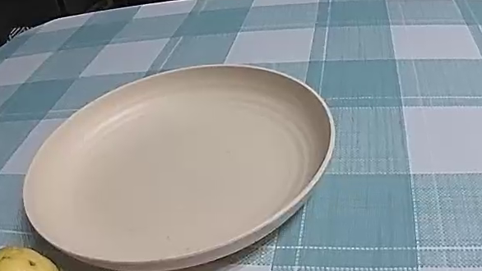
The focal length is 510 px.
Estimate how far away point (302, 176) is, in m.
0.30
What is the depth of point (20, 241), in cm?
30.0
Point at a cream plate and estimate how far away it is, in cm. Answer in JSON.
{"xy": [182, 167], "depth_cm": 32.7}
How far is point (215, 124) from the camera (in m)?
0.36
